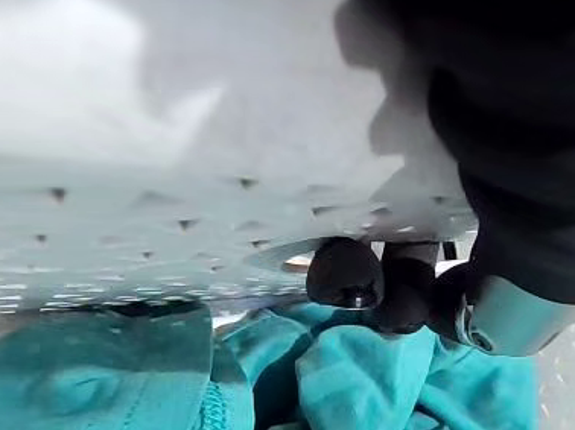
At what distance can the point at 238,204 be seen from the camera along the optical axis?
8.1 cm

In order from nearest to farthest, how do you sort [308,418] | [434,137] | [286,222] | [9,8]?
[9,8], [434,137], [286,222], [308,418]

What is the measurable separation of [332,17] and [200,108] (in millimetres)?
19

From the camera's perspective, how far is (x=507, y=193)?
0.194 feet

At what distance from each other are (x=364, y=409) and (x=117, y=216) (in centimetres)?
9.5

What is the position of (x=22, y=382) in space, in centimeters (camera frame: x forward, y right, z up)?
(12.7, -6.7, -4.4)

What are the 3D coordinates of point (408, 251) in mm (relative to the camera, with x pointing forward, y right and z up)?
(115, 31, -9)

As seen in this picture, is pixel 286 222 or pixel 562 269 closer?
pixel 562 269

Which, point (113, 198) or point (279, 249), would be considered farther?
point (279, 249)

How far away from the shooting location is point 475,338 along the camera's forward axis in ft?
0.30

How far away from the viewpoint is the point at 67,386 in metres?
0.12

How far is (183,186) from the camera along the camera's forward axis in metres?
0.07

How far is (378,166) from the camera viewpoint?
0.07 metres

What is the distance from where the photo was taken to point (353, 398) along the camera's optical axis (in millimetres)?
137

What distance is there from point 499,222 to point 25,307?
0.13 meters

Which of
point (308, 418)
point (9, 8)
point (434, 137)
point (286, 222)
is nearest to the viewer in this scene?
point (9, 8)

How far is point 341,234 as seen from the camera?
0.10 metres

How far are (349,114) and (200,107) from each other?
1.9cm

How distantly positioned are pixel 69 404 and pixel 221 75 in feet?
0.34

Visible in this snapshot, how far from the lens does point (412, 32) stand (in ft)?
0.17

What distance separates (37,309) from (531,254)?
5.32 inches

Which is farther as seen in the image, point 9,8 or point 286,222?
point 286,222

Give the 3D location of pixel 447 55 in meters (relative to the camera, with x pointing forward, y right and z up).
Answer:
(0.051, 0.018, 0.018)
